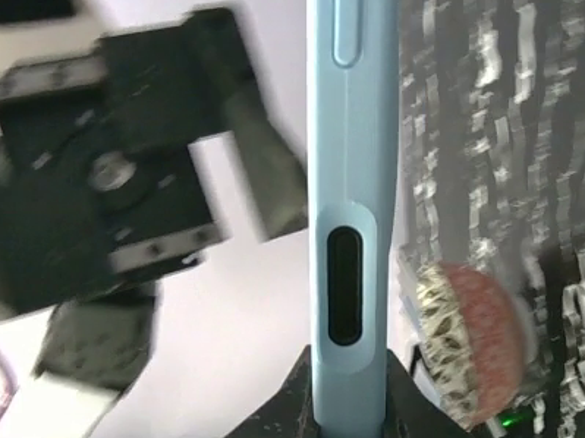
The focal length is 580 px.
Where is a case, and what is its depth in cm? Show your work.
Pixel: (352, 141)
Edges: (310, 226), (392, 226)
Span in pixels = 392 − 310 = 82 px
Real span ≈ 1.2 cm
Depth = focal length × real span / span in pixels = 580 × 1.2 / 82 = 8.5 cm
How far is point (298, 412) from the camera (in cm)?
9.7
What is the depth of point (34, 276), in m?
0.213
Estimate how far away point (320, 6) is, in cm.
7.5
